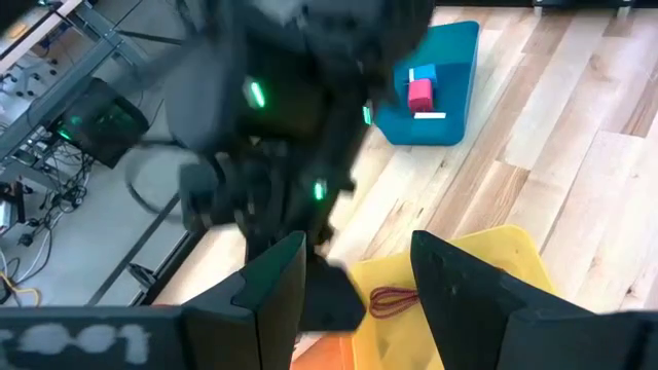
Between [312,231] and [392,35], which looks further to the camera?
[312,231]

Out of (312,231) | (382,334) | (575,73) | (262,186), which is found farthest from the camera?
(575,73)

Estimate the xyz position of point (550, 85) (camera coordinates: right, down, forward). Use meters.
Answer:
(0.302, -0.141, 0.454)

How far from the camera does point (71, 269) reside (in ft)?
6.89

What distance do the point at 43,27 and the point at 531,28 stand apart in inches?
111.20

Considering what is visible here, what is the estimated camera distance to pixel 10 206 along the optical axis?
2531 millimetres

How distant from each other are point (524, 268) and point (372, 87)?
0.909 feet

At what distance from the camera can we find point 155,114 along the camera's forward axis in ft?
8.83

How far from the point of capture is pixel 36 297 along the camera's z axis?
2.10m

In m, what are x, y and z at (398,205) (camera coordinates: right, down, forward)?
(0.091, 0.023, 0.452)

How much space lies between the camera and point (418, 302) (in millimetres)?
377

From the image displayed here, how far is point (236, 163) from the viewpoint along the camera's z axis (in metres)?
0.19

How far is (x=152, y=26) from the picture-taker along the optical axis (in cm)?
370.8

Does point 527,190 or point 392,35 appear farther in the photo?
point 527,190

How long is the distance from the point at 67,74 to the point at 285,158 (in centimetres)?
301.9

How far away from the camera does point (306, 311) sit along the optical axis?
18.4cm

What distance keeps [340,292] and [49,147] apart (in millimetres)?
3101

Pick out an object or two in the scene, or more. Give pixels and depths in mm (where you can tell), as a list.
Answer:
- yellow bin (511, 252): 361 mm
- pink cube (421, 95): 490 mm
- dark red cord (391, 301)
- blue bin (451, 62): 540 mm
